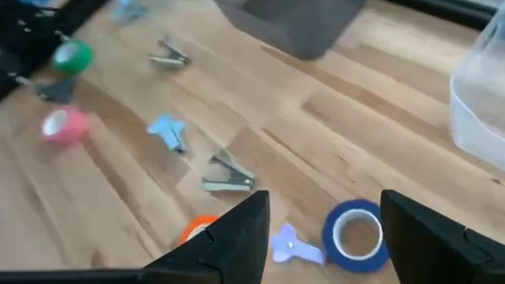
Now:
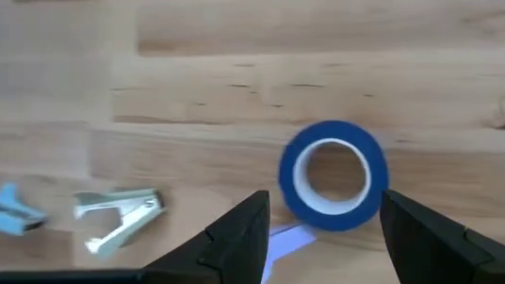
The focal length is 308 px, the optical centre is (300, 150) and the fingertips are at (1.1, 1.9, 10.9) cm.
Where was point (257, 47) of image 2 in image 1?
[364, 146]
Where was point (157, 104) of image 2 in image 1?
[290, 137]
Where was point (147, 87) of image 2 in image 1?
[292, 126]
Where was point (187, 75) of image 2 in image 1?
[317, 134]
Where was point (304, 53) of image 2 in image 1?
[387, 165]
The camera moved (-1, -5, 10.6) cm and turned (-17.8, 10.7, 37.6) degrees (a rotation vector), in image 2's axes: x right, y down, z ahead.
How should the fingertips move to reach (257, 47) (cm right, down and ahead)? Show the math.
Same point in image 1: (364, 146)
Lens distortion: small
With the camera's turn undone = (364, 146) rotated by (17.8, -10.7, -37.6) degrees = (263, 32)
Shift in y = 32 - 47 = -15 px
Pixels from centre = 32 - 150 = -118 px
Depth = (focal length * move down - pixels from centre * move ahead) / shift = (308 * (-5) - (-118) * 10.6) / (-15) = (-1540 - (-1250.8)) / (-15) = -289.2 / (-15) = 19.3 cm
Right of the camera = (x - centre x) * depth / focal length = (257 - 300) * 19.3 / 308 = -2.7 cm
Down from the camera = (y - centre y) * depth / focal length = (47 - 150) * 19.3 / 308 = -6.5 cm
From the fingertips = (right, down, depth) - fingertips = (-2.7, -6.5, 19.3) - (1.1, 1.9, 10.9) = (-3.8, -8.4, 8.4) cm
Between the fingers? no
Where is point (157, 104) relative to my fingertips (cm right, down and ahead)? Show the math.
Same point in image 1: (290, 137)
Lens distortion: small
With the camera's turn undone = (290, 137) rotated by (17.8, -10.7, -37.6) degrees = (194, 71)
Shift in x = 194 - 157 = 37 px
Pixels from centre = 194 - 300 = -106 px
Depth = (focal length * move right - pixels from centre * move ahead) / shift = (308 * (-1) - (-106) * 10.6) / 37 = (-308 - (-1123.6)) / 37 = 815.6 / 37 = 22.0 cm
Right of the camera = (x - centre x) * depth / focal length = (157 - 300) * 22.0 / 308 = -10.2 cm
Down from the camera = (y - centre y) * depth / focal length = (104 - 150) * 22.0 / 308 = -3.3 cm
From the fingertips = (right, down, depth) - fingertips = (-10.2, -3.3, 22.0) - (1.1, 1.9, 10.9) = (-11.3, -5.2, 11.1) cm
Between the fingers? no
